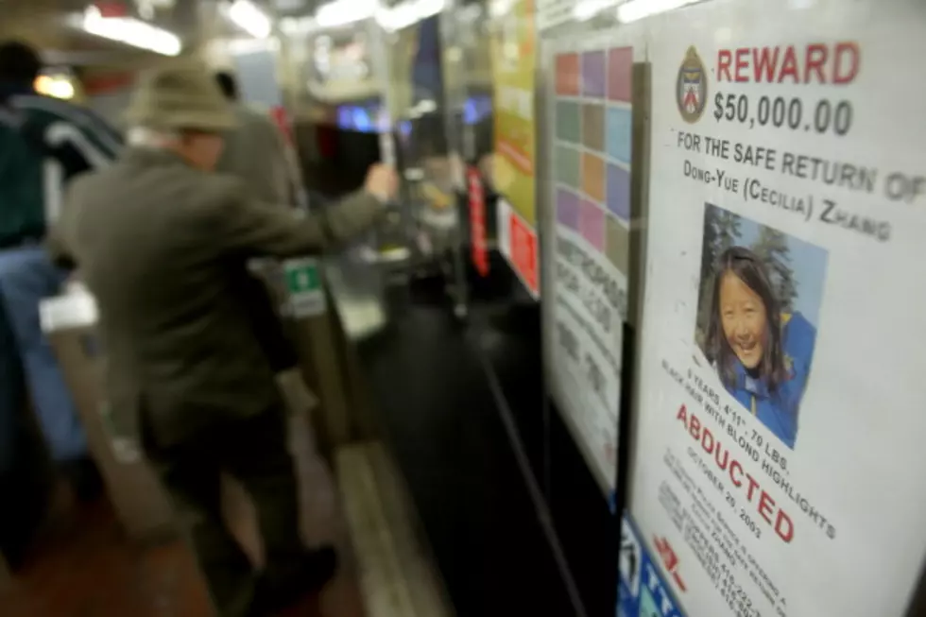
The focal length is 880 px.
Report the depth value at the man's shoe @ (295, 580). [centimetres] 240.2 centimetres
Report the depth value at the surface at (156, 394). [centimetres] 200.5 centimetres
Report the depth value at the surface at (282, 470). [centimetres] 232.1 centimetres
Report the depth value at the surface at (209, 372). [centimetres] 202.4 centimetres
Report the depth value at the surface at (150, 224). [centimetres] 184.8 centimetres
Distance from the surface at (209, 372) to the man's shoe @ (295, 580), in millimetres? 714 millimetres
